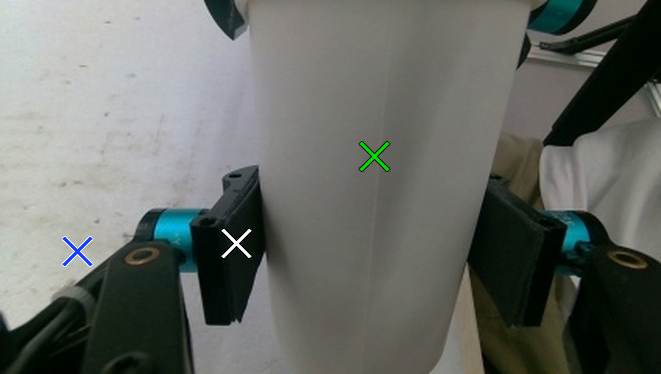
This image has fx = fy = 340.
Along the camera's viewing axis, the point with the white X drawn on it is 8 centimeters out.
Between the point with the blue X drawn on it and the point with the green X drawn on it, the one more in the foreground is the point with the green X drawn on it.
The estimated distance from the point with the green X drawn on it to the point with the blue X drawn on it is 17 centimeters.
